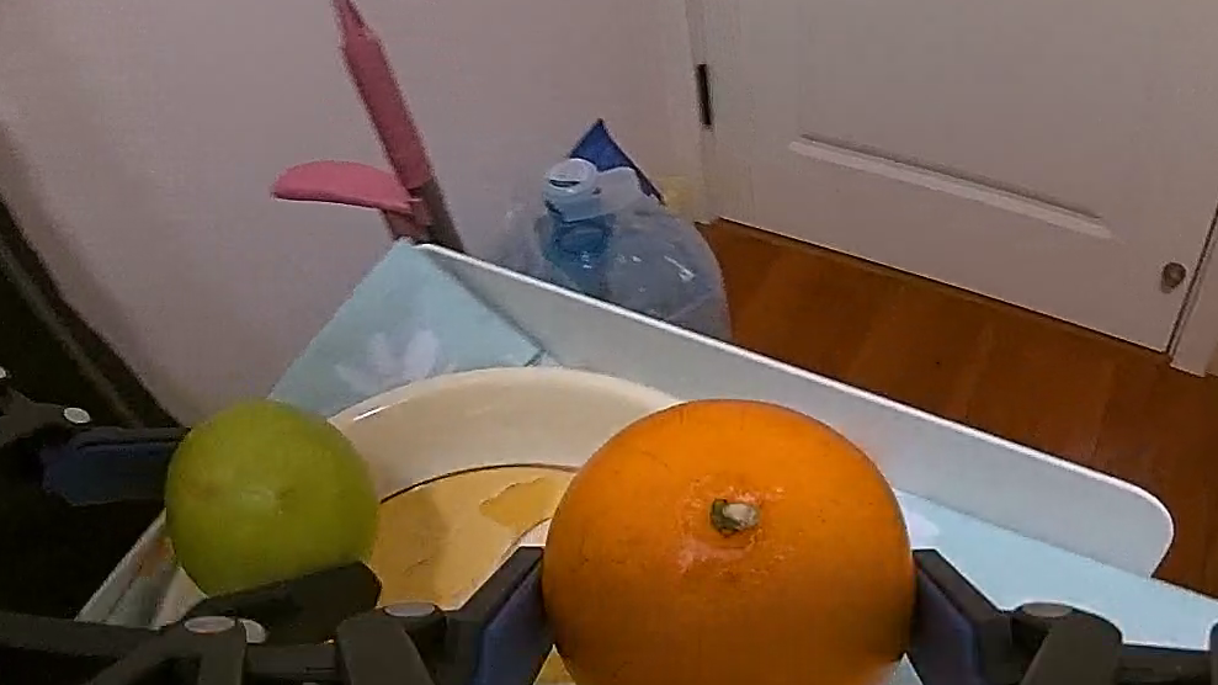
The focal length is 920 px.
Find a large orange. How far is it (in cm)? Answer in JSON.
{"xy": [724, 556], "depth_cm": 11.4}
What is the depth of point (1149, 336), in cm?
128.3
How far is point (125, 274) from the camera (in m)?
0.672
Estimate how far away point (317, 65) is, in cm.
80.0
